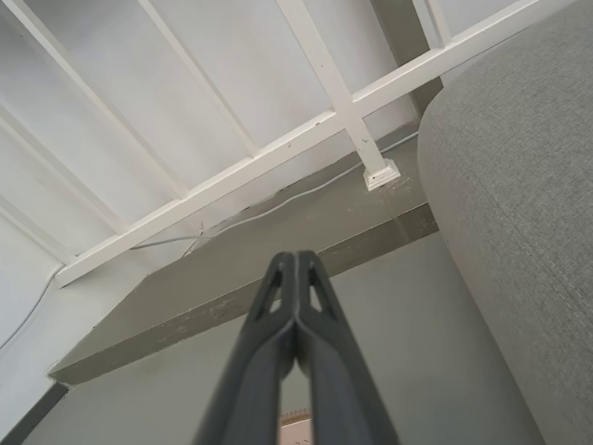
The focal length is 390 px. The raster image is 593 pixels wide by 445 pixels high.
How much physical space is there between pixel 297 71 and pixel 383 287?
21.54 inches

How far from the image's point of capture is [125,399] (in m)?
0.838

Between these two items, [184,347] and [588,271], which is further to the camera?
[184,347]

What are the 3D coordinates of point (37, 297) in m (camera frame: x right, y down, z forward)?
(-0.656, 0.192, 0.939)

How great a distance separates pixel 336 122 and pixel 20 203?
2.515 feet

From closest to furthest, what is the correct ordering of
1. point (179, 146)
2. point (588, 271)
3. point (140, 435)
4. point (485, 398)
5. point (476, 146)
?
point (588, 271)
point (476, 146)
point (485, 398)
point (140, 435)
point (179, 146)

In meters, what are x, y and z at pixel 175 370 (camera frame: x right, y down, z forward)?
(-0.262, 0.325, 0.819)

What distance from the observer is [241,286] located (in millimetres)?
804

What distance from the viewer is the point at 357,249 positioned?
73.7 cm

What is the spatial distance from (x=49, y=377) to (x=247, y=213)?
2.259 ft

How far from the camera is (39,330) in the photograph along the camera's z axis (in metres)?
0.951

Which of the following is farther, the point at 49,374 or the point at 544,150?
the point at 49,374

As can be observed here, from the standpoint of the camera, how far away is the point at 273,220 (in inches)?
36.61

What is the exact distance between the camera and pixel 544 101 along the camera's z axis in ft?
0.948

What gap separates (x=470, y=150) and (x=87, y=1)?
34.87 inches

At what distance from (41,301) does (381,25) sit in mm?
1053

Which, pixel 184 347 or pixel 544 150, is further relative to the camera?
pixel 184 347

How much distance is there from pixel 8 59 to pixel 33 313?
2.019ft

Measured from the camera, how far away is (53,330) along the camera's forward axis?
3.189 feet

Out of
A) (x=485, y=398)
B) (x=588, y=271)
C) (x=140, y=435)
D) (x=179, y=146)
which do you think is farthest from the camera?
(x=179, y=146)

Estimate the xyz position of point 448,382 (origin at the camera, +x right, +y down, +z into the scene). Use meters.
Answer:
(0.200, 0.211, 0.502)

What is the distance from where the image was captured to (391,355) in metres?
0.578

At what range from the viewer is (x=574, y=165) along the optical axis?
0.779 feet
